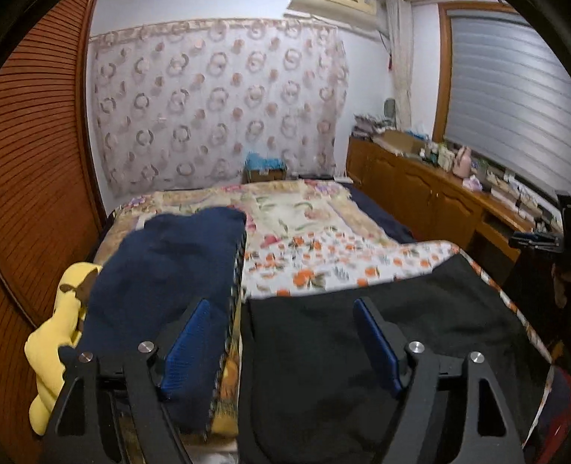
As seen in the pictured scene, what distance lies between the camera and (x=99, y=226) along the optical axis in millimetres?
907

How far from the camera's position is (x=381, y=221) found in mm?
1136

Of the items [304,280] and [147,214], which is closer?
[304,280]

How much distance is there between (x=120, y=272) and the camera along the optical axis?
20.1 cm

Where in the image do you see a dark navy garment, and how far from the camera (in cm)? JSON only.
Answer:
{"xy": [164, 276], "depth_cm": 21.2}

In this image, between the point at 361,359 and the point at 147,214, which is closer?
the point at 361,359

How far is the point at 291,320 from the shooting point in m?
0.265

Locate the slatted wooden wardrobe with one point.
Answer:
[29, 178]

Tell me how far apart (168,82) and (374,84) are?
1988 millimetres

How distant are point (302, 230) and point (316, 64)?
170.9cm

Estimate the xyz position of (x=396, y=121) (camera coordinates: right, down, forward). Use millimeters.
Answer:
(1086, -1088, 1900)

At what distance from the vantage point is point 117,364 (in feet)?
0.184

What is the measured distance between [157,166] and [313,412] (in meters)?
2.101

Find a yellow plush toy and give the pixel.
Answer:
(59, 328)

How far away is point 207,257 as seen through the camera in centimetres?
23.0

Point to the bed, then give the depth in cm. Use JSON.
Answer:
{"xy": [306, 223], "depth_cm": 105.3}

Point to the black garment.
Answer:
(362,350)

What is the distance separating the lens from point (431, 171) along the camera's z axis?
1.384 m

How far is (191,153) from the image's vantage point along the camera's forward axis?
182.3cm

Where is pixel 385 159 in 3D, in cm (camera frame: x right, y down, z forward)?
(86.2, -63.1, 181.5)

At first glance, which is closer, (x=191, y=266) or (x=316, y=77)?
(x=191, y=266)

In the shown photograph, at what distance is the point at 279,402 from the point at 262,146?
2.075m
